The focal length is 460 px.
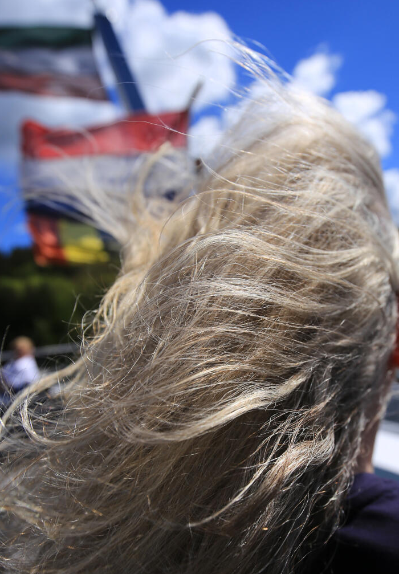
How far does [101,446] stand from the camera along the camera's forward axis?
53cm

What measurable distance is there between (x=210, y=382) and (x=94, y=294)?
0.45m

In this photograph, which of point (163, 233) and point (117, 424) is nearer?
point (117, 424)

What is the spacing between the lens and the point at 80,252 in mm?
5351

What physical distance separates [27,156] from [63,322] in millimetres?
5026

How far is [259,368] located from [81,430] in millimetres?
231

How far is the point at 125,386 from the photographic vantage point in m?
0.55

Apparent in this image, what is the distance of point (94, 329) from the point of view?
787 millimetres

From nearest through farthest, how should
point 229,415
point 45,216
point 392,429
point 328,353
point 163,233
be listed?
point 229,415 < point 328,353 < point 163,233 < point 392,429 < point 45,216

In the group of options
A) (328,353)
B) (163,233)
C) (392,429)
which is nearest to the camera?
(328,353)

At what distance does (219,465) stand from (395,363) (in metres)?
0.50

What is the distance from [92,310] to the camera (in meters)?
0.81

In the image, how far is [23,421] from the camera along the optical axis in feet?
1.93

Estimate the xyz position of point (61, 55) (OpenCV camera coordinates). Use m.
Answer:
(-1.72, -2.88, 5.89)

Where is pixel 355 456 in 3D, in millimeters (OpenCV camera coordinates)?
(240, 262, 687)

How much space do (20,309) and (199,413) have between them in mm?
11252

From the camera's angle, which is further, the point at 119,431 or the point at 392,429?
the point at 392,429

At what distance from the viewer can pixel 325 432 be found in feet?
1.94

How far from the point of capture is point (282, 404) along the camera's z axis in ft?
1.83

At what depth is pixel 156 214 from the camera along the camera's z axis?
1046 millimetres

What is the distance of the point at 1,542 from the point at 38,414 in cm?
17

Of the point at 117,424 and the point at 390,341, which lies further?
the point at 390,341

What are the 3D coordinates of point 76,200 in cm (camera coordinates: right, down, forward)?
(-31, -21, 115)
